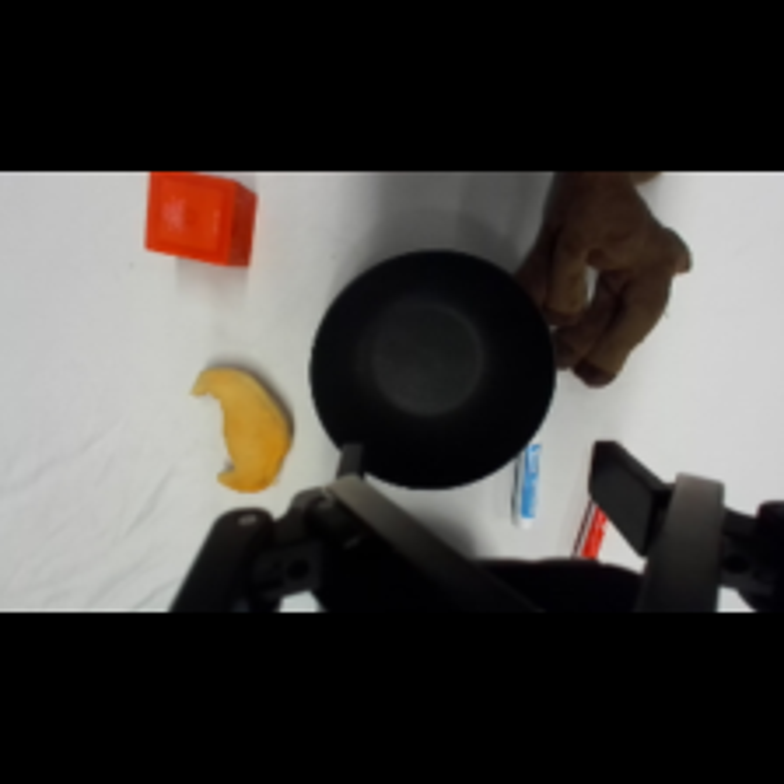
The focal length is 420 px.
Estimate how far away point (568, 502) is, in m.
0.394
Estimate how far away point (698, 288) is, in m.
0.352
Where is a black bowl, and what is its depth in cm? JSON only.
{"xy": [435, 369], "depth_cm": 35.7}
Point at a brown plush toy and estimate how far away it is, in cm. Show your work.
Location: (603, 281)
Edge pixels: (540, 231), (663, 305)
Apparent size = √((663 − 540)² + (305 − 231)²) = 144 px
Actual size ≈ 10.5 cm
Depth = focal length × actual size / apparent size = 420 × 10.5 / 144 = 30.6 cm
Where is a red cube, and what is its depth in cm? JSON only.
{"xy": [201, 218], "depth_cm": 28.3}
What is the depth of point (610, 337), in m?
0.326
